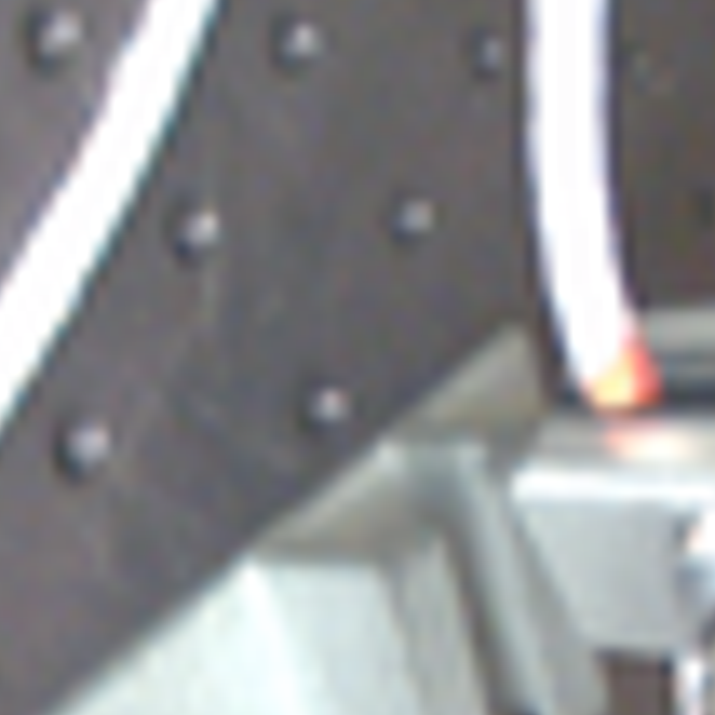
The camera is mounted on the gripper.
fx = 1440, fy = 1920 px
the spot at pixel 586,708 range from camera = 17.1 cm
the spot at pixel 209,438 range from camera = 16.8 cm
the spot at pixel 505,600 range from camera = 17.2 cm
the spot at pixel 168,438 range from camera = 16.4 cm
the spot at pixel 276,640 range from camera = 16.7 cm
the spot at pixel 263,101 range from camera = 17.5 cm
